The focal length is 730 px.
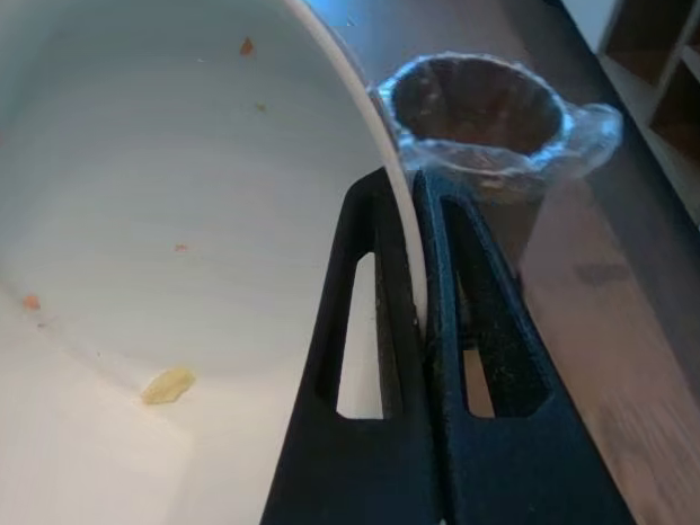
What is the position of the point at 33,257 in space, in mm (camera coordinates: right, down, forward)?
(-74, -1, 171)

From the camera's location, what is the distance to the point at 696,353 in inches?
37.47

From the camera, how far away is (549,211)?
110.0 centimetres

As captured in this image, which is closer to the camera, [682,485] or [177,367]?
[177,367]

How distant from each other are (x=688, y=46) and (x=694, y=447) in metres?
0.515

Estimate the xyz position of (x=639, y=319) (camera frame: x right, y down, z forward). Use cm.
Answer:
(38.9, 7.5, 98.1)

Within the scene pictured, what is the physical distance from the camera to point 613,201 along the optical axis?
3.650 feet

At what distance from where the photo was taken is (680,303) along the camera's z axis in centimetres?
99.9

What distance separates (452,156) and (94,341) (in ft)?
1.852

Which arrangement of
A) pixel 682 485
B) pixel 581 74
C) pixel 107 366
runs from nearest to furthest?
pixel 107 366, pixel 682 485, pixel 581 74

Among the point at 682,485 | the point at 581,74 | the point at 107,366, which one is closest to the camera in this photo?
the point at 107,366

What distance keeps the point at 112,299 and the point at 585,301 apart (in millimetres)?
905

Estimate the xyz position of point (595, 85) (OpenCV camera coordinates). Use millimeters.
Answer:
(451, -328, 1317)

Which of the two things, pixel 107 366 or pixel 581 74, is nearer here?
pixel 107 366

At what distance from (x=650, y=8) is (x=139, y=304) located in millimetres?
1150

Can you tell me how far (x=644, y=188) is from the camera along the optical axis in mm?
1135

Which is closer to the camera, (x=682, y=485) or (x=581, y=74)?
(x=682, y=485)

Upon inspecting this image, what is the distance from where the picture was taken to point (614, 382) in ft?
3.025

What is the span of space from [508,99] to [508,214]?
0.168 meters

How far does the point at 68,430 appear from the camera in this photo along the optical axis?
16.8cm

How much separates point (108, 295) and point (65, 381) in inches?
0.86

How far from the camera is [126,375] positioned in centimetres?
17.8

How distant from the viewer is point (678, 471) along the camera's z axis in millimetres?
853
